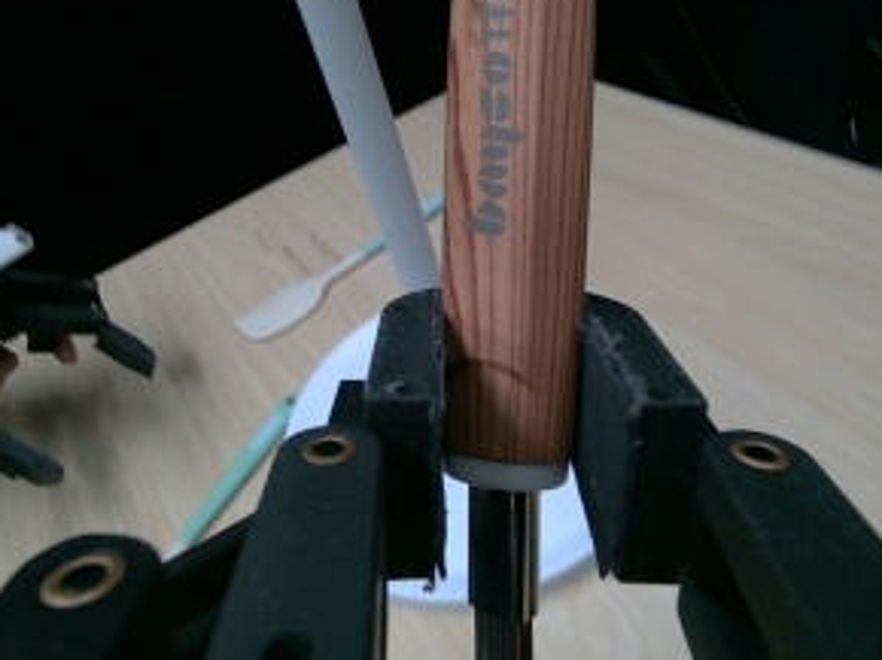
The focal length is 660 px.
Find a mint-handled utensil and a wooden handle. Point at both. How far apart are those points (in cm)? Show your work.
Mint-handled utensil: at (281, 311), depth ~ 47.7 cm
Wooden handle: at (518, 101), depth ~ 8.5 cm
Difference across the image ~ 13.0 cm
Depth difference = 47.7 - 8.5 = 39.2 cm
Distance = sqrt(difference across the image**2 + depth difference**2) = sqrt(13.0**2 + 39.2**2) = 41.3 cm
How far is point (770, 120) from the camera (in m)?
1.42
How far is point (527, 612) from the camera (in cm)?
8.9
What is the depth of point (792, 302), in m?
0.38
